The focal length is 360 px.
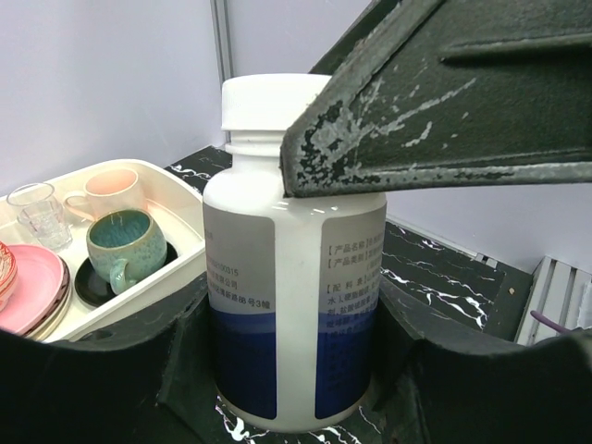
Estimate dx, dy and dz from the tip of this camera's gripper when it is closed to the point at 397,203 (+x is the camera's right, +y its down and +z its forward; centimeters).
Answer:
(20.4, -6.3, 57.9)

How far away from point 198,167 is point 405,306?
77.5 centimetres

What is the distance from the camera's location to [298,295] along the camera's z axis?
0.274ft

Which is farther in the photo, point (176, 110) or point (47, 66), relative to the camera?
point (176, 110)

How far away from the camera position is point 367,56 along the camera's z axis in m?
0.07

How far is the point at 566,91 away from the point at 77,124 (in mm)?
723

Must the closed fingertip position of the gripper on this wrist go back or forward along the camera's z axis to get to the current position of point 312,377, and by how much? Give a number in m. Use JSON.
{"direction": "back", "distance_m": 0.059}

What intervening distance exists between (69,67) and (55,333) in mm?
659

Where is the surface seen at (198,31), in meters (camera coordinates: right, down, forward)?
(-0.203, -0.398, 0.735)

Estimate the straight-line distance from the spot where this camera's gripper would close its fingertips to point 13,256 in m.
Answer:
0.50

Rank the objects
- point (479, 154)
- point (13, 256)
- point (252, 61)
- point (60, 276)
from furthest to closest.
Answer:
point (252, 61), point (60, 276), point (13, 256), point (479, 154)

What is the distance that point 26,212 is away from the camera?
55.0 cm

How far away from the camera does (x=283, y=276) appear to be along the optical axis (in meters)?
0.08

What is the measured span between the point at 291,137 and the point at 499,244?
0.68 metres

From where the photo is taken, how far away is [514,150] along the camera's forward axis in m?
0.07

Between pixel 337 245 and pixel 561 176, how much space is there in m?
0.05

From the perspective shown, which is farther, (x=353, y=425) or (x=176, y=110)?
(x=176, y=110)

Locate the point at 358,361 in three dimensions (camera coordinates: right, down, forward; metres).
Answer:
(0.016, 0.037, 0.097)

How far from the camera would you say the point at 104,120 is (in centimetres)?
66.1

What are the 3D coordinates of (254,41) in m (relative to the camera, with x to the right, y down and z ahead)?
(-0.088, -0.381, 0.741)

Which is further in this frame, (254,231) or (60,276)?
(60,276)

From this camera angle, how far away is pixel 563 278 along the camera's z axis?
573mm

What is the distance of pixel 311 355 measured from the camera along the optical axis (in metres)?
0.09

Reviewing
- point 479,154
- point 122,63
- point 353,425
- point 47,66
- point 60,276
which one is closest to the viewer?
point 479,154

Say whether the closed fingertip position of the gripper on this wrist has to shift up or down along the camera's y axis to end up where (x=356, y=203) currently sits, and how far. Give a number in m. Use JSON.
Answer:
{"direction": "up", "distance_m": 0.024}

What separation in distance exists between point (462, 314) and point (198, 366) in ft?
0.23

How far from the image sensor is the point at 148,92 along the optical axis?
0.71 meters
